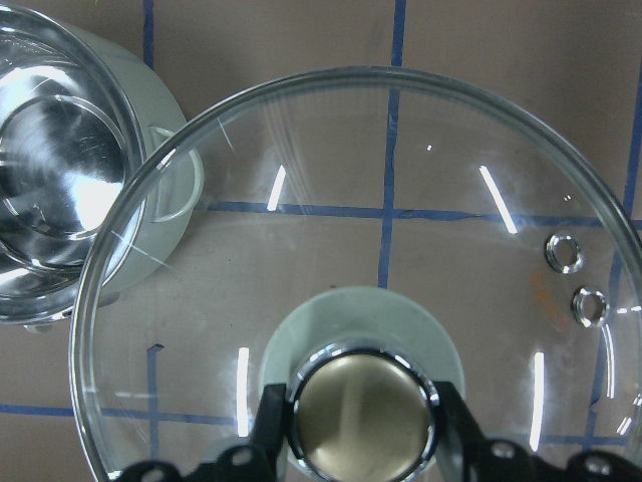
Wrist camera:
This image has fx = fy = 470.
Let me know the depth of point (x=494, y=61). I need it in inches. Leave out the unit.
17.4
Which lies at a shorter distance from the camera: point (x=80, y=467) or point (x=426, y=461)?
point (x=426, y=461)
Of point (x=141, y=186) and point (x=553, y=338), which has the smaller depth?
point (x=141, y=186)
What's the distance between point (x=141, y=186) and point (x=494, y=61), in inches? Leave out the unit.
14.7
